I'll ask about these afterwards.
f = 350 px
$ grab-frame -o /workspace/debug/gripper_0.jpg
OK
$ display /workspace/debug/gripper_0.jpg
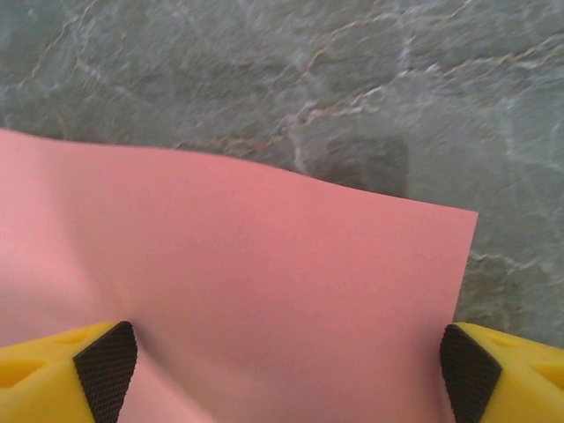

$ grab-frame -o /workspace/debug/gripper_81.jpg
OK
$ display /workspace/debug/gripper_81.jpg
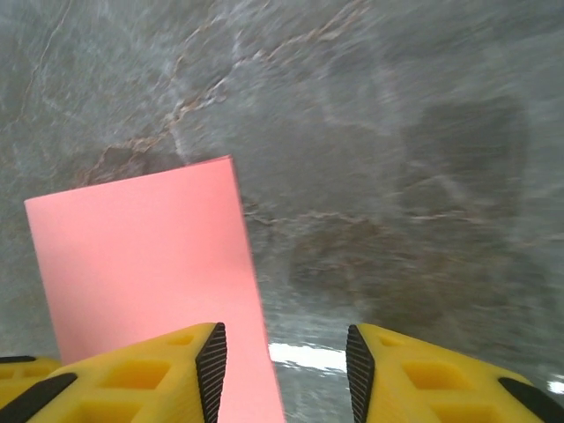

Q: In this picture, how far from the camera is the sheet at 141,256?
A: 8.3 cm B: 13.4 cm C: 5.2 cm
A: B
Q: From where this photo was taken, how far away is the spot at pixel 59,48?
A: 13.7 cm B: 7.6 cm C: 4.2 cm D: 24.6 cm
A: A
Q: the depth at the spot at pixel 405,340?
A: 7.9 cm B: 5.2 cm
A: A
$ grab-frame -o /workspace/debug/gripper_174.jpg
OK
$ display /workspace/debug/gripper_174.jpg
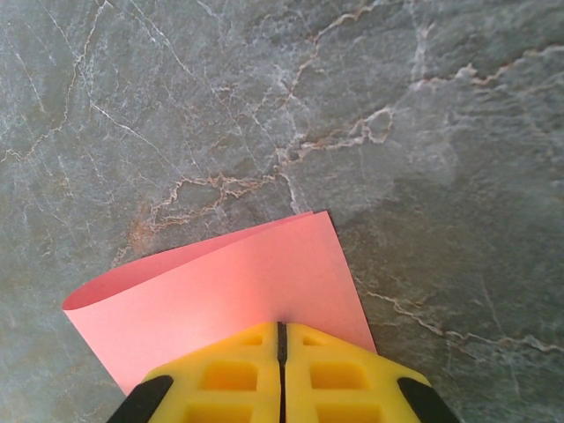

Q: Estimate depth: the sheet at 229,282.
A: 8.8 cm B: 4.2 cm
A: A
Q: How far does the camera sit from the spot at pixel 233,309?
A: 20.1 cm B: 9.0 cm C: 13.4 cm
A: B
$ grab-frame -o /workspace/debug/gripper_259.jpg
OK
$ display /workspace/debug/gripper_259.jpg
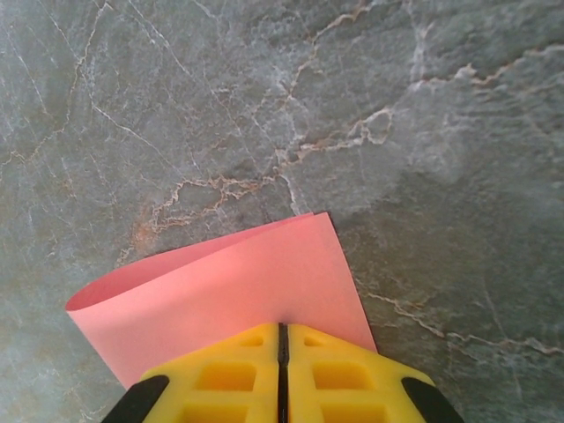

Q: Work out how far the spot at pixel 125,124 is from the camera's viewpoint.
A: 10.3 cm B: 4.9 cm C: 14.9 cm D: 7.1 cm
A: A
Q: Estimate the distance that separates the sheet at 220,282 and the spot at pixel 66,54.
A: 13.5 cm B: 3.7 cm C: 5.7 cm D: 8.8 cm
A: D
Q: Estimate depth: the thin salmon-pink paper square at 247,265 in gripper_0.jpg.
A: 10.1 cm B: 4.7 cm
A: A
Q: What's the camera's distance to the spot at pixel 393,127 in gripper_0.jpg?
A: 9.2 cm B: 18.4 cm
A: A
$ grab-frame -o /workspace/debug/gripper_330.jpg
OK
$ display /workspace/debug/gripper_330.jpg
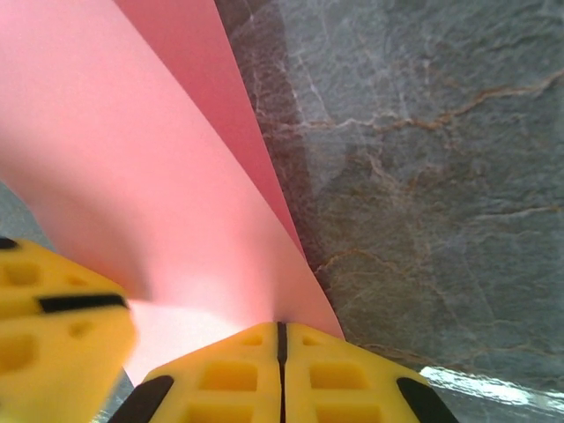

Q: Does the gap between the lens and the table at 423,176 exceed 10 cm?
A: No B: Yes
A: A
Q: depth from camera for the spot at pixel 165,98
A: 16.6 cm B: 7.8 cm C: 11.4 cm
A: B
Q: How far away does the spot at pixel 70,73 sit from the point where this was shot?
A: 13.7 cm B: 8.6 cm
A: B
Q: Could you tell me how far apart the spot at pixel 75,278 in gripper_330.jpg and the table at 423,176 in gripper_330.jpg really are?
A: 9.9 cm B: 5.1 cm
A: A
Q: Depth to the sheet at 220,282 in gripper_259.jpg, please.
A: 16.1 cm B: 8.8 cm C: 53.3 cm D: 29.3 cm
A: B
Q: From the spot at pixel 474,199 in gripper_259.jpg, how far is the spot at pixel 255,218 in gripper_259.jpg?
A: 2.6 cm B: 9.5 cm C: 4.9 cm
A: C
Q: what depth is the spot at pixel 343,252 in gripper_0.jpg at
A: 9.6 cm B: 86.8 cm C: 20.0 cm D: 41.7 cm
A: A
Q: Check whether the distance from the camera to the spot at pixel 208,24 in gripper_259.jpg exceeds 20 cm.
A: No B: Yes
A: A
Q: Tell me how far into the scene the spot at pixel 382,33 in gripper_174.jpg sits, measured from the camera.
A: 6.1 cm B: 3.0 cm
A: A
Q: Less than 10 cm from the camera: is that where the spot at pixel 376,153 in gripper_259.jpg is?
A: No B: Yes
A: B
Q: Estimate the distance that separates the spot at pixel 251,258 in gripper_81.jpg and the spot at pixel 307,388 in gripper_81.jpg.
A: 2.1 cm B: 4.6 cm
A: B
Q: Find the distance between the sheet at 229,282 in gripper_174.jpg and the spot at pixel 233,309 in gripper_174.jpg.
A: 0.8 cm
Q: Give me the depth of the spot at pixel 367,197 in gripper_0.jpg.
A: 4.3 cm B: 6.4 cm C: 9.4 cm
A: C
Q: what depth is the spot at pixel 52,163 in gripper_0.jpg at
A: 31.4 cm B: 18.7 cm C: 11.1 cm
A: C
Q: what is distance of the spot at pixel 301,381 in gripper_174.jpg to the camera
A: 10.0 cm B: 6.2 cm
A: B
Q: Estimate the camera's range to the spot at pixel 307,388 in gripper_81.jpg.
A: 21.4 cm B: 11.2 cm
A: B
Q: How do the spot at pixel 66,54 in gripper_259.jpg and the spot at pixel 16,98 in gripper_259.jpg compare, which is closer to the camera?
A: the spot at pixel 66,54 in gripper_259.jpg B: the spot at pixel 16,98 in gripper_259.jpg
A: A
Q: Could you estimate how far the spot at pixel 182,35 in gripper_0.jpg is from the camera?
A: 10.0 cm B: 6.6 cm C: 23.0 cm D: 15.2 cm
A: A
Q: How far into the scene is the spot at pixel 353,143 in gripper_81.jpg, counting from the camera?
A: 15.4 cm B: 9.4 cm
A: B
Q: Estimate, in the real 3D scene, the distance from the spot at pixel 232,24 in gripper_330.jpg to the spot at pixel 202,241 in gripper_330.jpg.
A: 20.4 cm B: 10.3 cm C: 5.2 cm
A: C
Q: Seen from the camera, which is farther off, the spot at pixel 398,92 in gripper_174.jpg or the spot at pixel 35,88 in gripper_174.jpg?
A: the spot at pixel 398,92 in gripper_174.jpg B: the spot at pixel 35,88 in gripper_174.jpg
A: B
